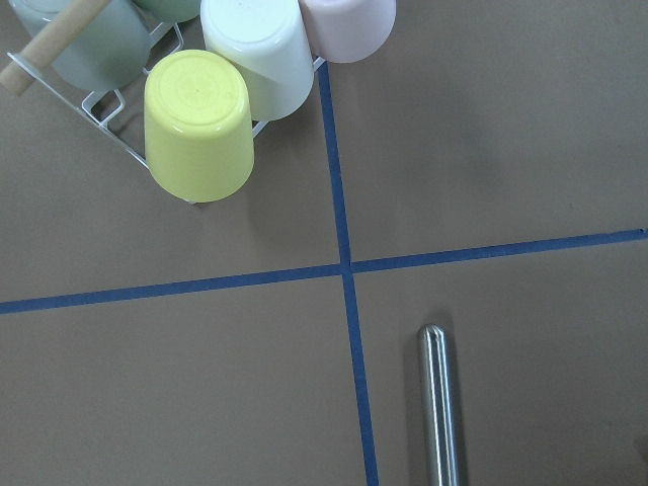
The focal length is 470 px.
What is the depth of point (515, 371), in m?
0.403
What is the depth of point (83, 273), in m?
0.409
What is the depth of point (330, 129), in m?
0.423
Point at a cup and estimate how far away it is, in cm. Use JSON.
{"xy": [198, 144], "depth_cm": 26.8}
